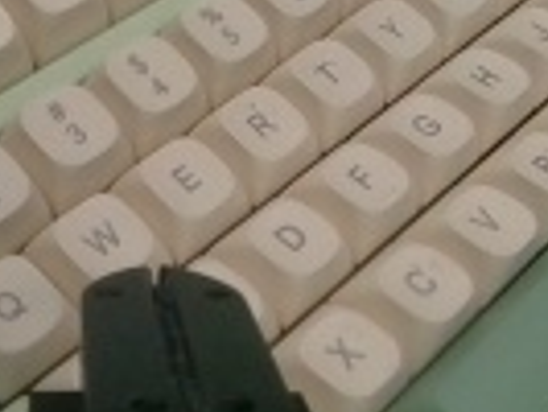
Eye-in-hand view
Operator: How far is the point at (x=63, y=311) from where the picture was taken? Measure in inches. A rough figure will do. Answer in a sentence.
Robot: In this image, the depth of the point at (x=63, y=311) is roughly 5 in.
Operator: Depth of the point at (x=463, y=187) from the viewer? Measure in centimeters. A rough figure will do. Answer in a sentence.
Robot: The point at (x=463, y=187) has a depth from the camera of 17 cm.
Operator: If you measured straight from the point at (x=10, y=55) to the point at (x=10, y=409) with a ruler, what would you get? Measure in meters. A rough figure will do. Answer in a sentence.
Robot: The segment joining the point at (x=10, y=55) and the point at (x=10, y=409) has a length of 0.06 m.
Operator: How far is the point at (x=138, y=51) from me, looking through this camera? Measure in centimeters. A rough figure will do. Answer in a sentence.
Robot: Relative to the camera, the point at (x=138, y=51) sits at a depth of 16 cm.
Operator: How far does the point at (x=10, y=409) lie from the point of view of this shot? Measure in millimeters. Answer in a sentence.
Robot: The point at (x=10, y=409) sits 119 mm from the camera.
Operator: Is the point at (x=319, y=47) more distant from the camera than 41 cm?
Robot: No.
